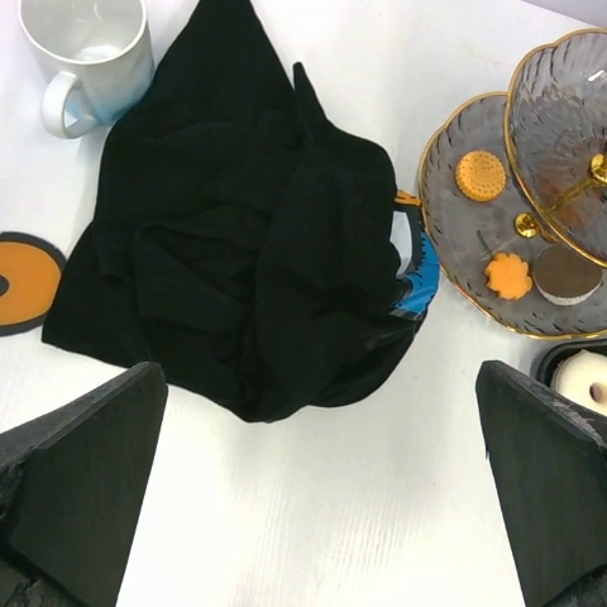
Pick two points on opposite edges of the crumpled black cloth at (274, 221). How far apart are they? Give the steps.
True size ≈ 28.2 cm
Opposite edges: (103, 154), (438, 285)
Apparent size = √((438 - 103)² + (285 - 154)²) = 360 px
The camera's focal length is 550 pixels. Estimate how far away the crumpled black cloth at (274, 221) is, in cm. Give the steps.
Depth = focal length · true size / apparent size = 550 · 28.2 / 360 = 43.1 cm
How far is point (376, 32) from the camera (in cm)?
54.0
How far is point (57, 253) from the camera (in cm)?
42.7
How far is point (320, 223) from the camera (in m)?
0.386
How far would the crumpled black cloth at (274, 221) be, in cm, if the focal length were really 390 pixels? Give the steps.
Depth = focal length · true size / apparent size = 390 · 28.2 / 360 = 30.6 cm
